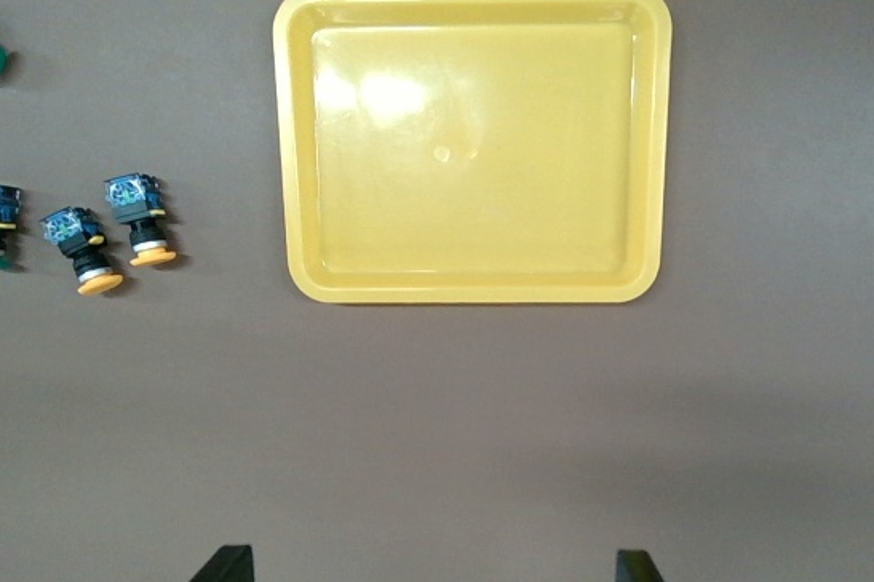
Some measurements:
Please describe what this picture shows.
The picture shows a grey surface viewed from above, with an empty yellow tray, several small dark components with coloured caps to its left, and the tips of two black gripper fingers at the lower edge.
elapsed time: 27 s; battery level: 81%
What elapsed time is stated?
27 seconds
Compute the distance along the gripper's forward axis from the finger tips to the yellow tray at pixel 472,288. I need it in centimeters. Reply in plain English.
In the pointing direction, the distance still to close between the jaws and the yellow tray at pixel 472,288 is 41.5 centimetres.
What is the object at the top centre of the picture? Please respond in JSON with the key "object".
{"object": "yellow tray"}
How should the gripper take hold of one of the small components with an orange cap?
It should close gently around the dark body of the component, avoiding pressure on the cap.
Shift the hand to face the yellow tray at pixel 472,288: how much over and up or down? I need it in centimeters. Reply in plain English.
Lining up the fingers on the yellow tray at pixel 472,288 means moving them 0.6 centimetres right and 5.8 centimetres up.
